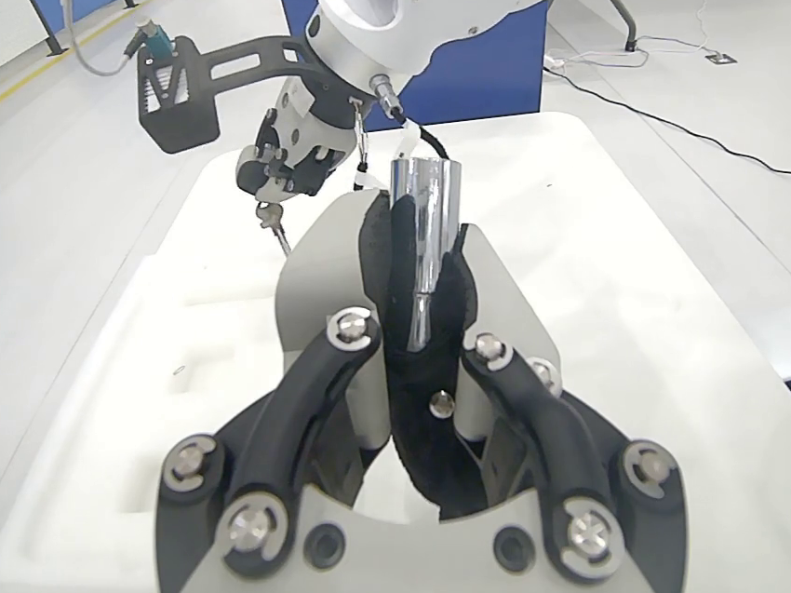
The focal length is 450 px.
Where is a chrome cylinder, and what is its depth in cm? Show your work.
Location: (429, 180)
Opposite edges: (426, 158), (426, 345)
Size in the image = 345 - 158 = 187 px
Actual size: about 5.3 cm
Distance from the camera = focal length * actual size / size in the image = 450 * 5.3 / 187 = 12.8 cm
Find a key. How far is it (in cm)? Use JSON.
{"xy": [267, 210], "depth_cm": 38.7}
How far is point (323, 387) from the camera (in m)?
0.08
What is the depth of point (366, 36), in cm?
25.1
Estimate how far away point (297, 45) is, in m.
0.27
